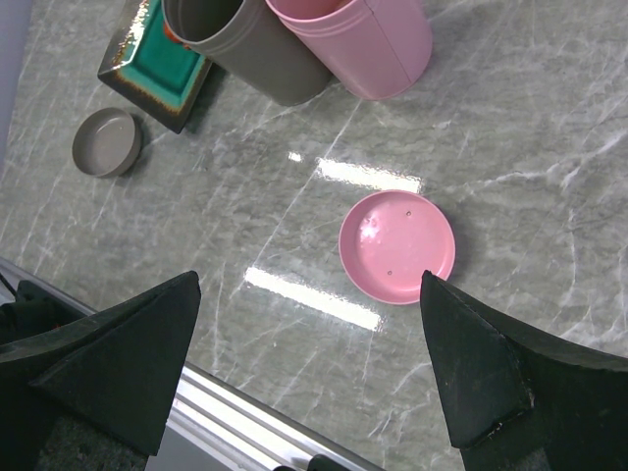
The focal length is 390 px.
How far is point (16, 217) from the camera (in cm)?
71.4
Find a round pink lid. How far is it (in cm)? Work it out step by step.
Position in the image: (397, 245)
Opposite edges: (350, 280), (441, 211)
Apparent span = sqrt((441 - 350)**2 + (280 - 211)**2) = 114 px
Physical span ~ 11.2 cm
Depth = focal length * physical span / apparent span = 390 * 11.2 / 114 = 38.3 cm
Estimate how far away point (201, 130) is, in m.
0.522
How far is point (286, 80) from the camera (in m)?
0.404
